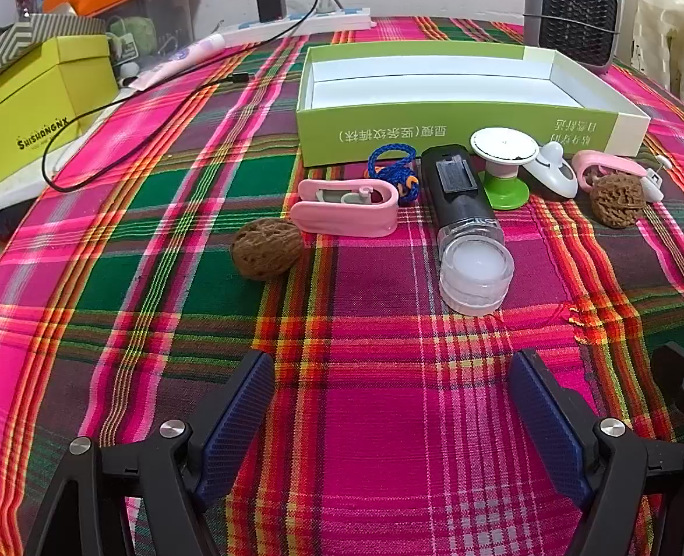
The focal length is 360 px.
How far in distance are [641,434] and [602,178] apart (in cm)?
13.4

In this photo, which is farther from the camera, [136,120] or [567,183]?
[136,120]

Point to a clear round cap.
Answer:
(477, 274)

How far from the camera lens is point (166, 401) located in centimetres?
12.0

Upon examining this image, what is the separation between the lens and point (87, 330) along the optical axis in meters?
0.14

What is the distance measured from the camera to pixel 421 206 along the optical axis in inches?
6.75

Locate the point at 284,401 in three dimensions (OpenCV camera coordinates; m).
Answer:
(-0.020, 0.042, 0.117)

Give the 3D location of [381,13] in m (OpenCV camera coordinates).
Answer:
(0.058, -0.503, 0.547)

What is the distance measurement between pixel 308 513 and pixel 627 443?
8.8 centimetres

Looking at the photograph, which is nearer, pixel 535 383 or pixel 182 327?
pixel 535 383

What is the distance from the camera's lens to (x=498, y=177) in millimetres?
157

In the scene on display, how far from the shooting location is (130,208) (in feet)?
0.67

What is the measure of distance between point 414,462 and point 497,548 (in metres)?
0.04

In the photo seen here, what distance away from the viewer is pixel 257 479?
0.326ft

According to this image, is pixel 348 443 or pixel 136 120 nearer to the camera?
pixel 348 443

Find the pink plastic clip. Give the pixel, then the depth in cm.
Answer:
[348,208], 15.0 cm

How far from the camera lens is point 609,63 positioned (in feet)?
0.90

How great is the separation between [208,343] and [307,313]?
0.04 metres

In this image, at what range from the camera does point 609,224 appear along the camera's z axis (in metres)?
0.15
